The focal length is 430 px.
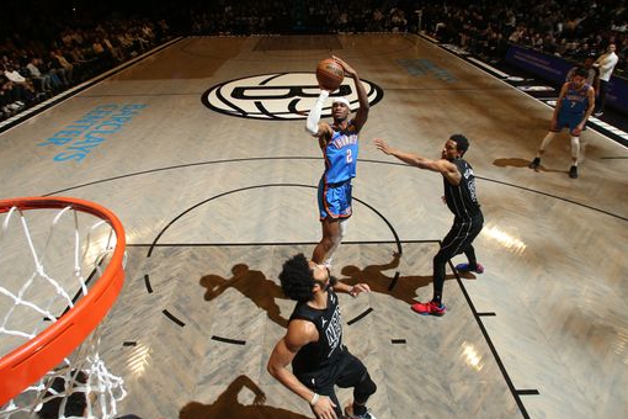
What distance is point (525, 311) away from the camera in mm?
4738

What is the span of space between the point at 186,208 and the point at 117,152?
317 cm

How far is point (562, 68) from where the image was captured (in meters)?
12.6

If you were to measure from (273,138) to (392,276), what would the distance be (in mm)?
5038

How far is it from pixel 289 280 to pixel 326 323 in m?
0.40

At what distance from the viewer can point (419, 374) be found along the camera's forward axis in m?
3.98

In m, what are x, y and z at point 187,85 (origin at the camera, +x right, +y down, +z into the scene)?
(-4.05, -3.98, 13.60)

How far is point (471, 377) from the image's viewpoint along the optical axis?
13.0 feet

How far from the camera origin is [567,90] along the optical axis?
23.8ft

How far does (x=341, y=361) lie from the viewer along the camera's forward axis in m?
3.01

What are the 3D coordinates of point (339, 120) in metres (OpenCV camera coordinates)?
(0.25, -0.90, 4.29)

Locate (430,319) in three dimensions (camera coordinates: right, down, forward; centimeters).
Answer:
(121, 114, 457)

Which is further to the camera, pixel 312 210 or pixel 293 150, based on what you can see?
pixel 293 150

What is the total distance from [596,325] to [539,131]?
20.7 feet

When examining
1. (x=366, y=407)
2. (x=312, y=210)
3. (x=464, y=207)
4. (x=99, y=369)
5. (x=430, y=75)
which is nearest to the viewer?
(x=99, y=369)

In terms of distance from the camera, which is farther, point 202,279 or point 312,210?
point 312,210

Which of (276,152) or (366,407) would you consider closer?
(366,407)

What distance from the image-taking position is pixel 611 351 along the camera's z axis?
429cm

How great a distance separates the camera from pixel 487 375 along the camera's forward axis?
399 cm

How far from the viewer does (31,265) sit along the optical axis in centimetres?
555

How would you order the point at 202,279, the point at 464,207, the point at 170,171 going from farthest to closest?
the point at 170,171, the point at 202,279, the point at 464,207

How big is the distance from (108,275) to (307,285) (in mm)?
1073

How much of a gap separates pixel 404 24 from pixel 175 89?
15.7 m
